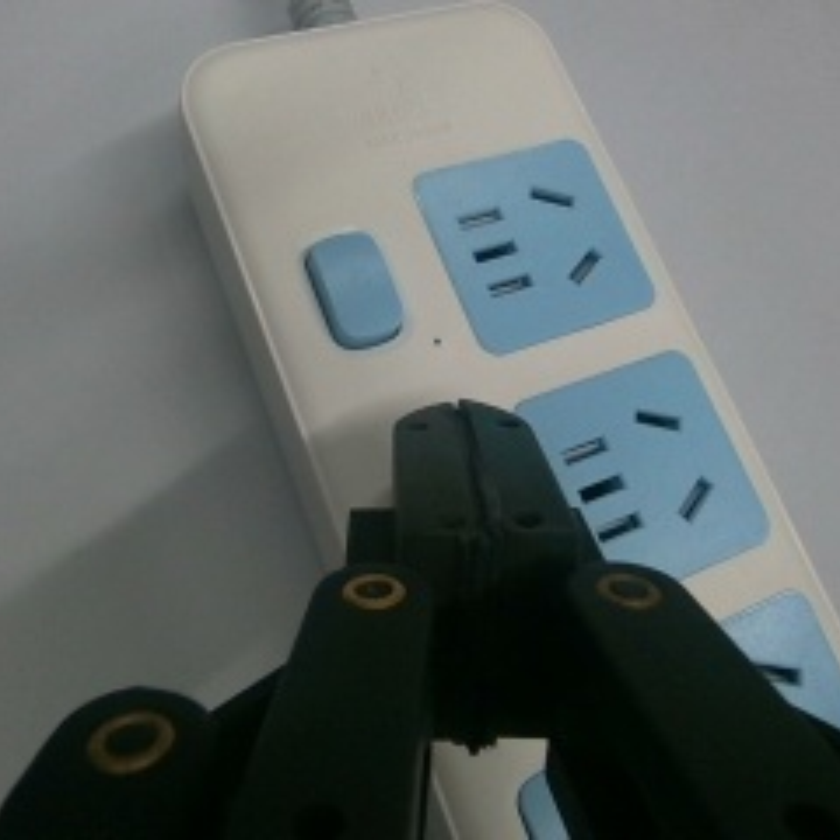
(1) How is the blue rocker switch positioned relative to the camera? Give its x, y, z in cm, where the axes are x right, y down, z forward.
Solution: (-0.5, -2.0, 11.8)
(2) Suppose the camera sits at the origin with axes x right, y down, z forward. Where, in cm, is the strip?
Solution: (1.6, -1.4, 12.3)
